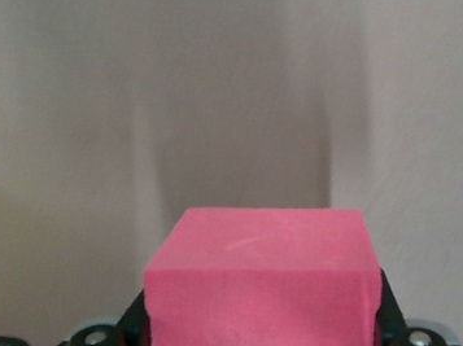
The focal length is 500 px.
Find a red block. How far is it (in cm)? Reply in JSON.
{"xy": [262, 296], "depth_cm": 12.2}
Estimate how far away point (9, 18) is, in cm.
21.1
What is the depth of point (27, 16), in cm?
21.1
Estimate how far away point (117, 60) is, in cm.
21.2
